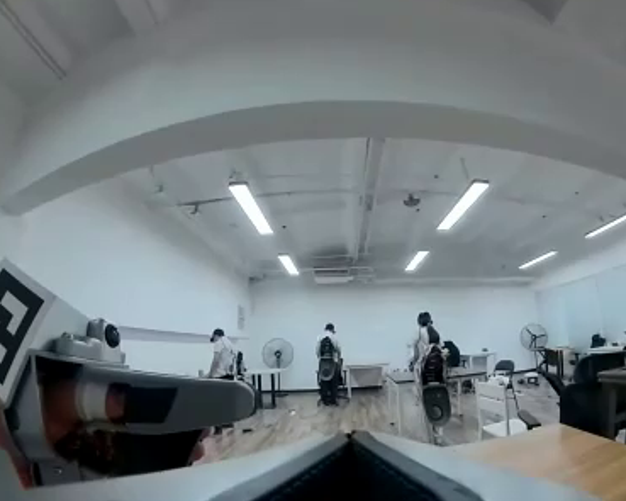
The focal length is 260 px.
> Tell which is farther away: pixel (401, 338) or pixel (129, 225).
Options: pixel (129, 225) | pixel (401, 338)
pixel (401, 338)
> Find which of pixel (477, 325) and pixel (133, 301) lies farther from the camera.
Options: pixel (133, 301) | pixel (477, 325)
pixel (477, 325)
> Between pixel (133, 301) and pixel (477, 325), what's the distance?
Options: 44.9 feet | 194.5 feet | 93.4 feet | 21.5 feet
21.5 feet
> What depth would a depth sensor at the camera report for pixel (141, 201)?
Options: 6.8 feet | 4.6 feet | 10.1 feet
10.1 feet
